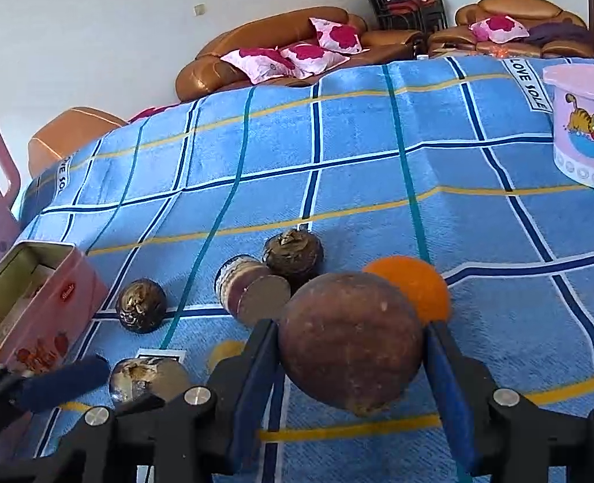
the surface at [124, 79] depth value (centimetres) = 206
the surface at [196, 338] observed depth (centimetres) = 20
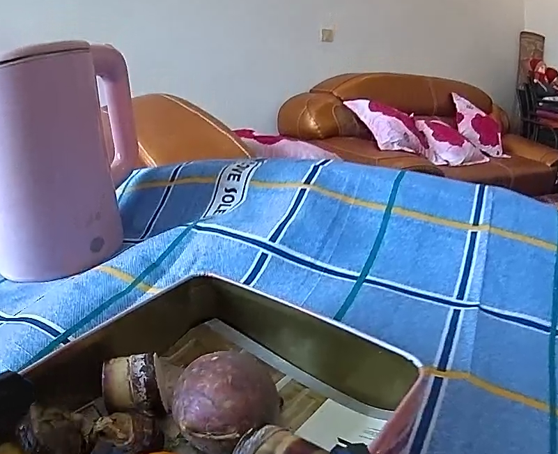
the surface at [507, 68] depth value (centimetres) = 352
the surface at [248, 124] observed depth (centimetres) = 250
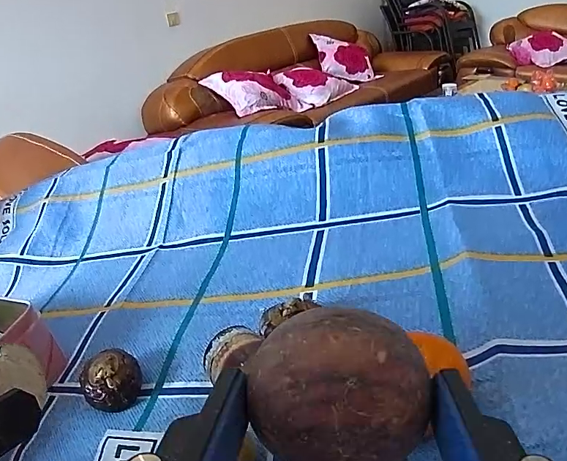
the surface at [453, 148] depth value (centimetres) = 35
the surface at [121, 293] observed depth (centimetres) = 33
